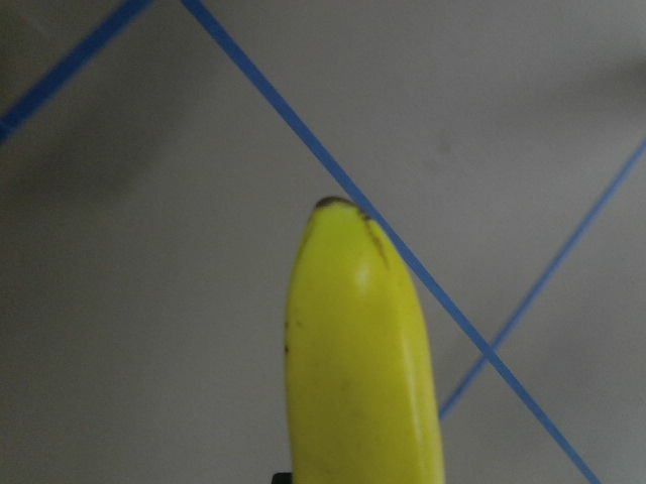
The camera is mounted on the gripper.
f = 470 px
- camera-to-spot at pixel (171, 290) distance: 33.5 centimeters
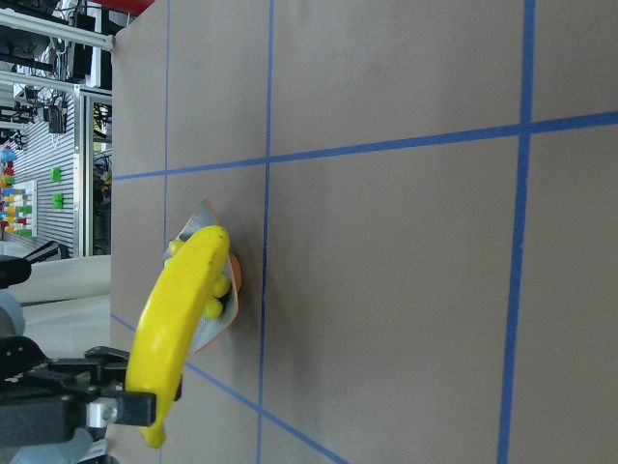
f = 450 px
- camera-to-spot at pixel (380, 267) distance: 52.8 centimeters
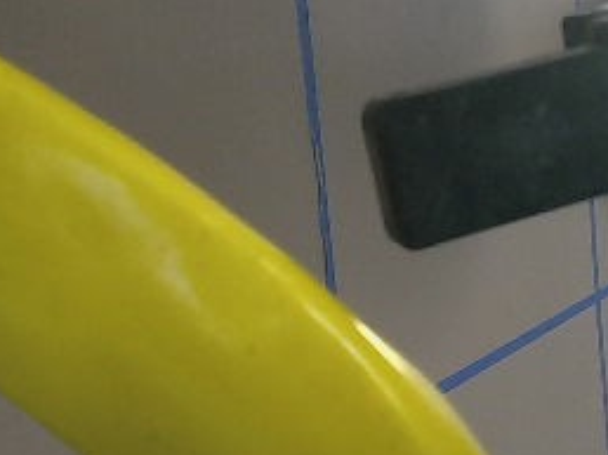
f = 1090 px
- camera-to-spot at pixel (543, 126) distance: 18.4 centimeters
